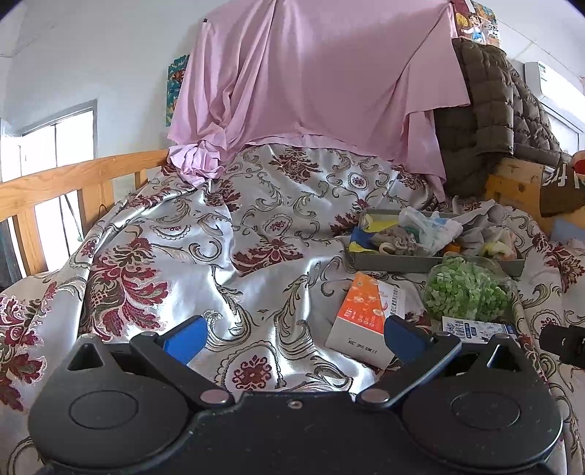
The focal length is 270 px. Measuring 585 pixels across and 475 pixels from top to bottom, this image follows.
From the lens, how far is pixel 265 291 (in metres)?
0.354

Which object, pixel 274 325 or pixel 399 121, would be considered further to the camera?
pixel 399 121

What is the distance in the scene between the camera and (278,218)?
643mm

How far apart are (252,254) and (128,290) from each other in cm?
27.1

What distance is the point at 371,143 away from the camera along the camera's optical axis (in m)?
1.090

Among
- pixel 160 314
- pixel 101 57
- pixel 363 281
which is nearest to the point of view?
pixel 160 314

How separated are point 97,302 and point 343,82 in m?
1.201

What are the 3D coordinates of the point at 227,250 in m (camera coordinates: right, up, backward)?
(-0.119, 0.003, -0.467)

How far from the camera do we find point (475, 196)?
796 mm

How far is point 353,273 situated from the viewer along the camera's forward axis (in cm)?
49.1

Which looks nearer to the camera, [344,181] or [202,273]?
[202,273]

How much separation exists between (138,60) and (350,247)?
4.828ft

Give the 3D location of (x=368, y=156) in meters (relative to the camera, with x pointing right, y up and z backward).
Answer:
(0.248, 0.327, -0.878)

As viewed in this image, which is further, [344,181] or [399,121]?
[399,121]

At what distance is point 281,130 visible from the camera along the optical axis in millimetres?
1030

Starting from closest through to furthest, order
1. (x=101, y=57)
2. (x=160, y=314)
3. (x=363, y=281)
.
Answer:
(x=160, y=314), (x=363, y=281), (x=101, y=57)

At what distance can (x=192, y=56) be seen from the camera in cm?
97.6

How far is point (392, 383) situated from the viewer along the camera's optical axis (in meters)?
0.061

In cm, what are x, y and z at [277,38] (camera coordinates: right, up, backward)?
(-8.5, 96.1, -95.8)

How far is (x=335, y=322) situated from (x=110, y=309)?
0.234 metres

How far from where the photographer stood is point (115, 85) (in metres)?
1.046

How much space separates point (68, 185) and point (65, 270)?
0.827ft

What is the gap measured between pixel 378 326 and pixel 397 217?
1.537 ft
